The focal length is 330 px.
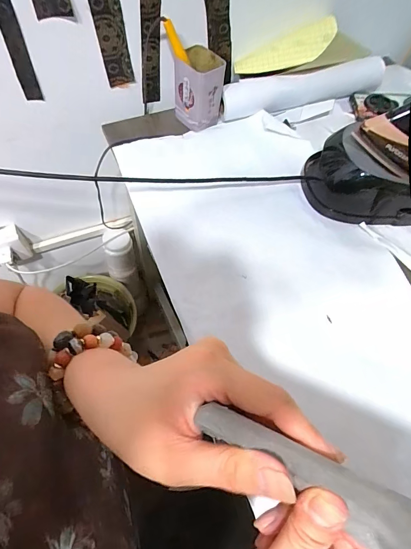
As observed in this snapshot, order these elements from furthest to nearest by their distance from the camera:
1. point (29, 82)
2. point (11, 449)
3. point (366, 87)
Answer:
1. point (366, 87)
2. point (29, 82)
3. point (11, 449)

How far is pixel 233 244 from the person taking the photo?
0.528 meters

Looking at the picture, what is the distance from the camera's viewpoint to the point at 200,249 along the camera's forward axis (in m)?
0.514

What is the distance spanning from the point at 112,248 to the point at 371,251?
0.642 metres

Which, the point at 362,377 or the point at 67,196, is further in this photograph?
the point at 67,196

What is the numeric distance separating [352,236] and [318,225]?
0.057 metres

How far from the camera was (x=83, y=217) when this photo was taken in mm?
840

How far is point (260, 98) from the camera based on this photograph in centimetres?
63.3

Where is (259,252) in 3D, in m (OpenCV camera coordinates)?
(0.085, -0.034, 0.524)

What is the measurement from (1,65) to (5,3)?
0.273 ft

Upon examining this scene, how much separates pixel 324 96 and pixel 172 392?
683mm

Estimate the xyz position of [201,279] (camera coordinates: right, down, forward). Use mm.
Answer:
(-6, 7, 488)

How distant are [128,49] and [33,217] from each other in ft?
1.436

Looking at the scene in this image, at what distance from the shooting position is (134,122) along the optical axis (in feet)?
2.126

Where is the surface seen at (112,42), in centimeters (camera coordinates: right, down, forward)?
(-14.7, -36.6, 52.7)

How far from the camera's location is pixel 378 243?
0.538 m

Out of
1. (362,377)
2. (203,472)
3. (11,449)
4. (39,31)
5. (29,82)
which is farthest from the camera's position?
(29,82)

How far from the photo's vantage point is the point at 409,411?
1.368 ft

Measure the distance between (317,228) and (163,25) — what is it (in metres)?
0.402

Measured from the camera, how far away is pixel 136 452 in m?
0.177

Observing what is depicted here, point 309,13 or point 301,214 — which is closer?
point 301,214

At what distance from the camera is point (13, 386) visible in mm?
215

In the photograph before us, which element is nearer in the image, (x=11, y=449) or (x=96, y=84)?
(x=11, y=449)
